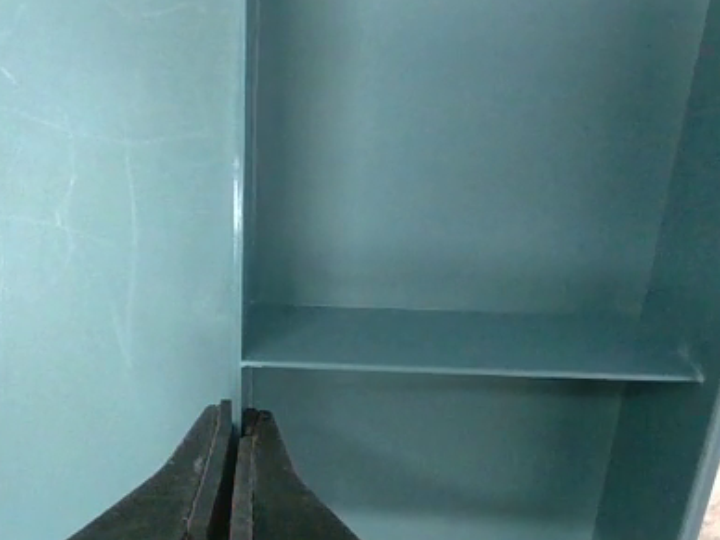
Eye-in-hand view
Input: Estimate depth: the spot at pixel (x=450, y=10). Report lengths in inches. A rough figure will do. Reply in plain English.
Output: I'd say 6 inches.
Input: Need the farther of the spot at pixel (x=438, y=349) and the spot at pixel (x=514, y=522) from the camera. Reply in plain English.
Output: The spot at pixel (x=514, y=522), I'd say.
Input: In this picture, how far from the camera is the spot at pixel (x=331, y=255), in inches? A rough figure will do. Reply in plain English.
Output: Close to 6 inches.
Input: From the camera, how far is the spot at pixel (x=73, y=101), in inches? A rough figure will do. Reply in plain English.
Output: It's 6 inches away.
